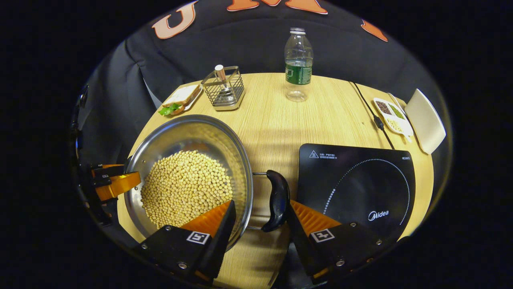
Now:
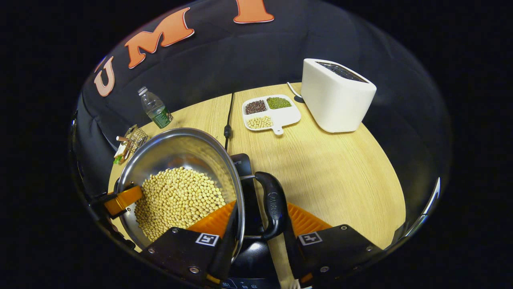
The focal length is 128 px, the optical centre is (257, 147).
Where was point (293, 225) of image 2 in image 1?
on the gripper
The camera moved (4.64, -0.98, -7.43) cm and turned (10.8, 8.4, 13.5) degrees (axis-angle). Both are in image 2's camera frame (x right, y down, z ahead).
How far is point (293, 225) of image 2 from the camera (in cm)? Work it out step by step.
Same point in image 1: it moves with the camera, so can't triangulate
Depth ≈ 8.6 cm
